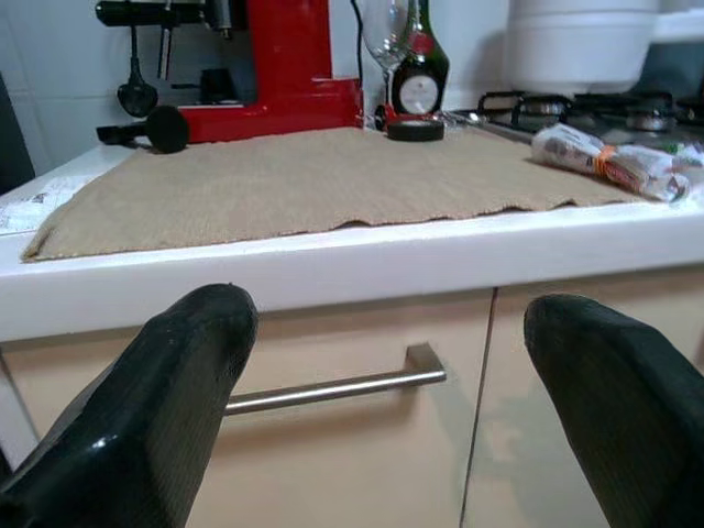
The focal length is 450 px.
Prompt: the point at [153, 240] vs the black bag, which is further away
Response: I can't tell, because I don't see any black bag.

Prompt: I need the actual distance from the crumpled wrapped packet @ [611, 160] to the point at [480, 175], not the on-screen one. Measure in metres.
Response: Around 0.095 m.

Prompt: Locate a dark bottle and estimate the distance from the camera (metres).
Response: [418, 72], 0.642 m

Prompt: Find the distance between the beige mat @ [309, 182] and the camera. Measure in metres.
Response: 0.351 m or so.

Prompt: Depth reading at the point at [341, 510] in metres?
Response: The camera is 0.351 m from the point at [341, 510].

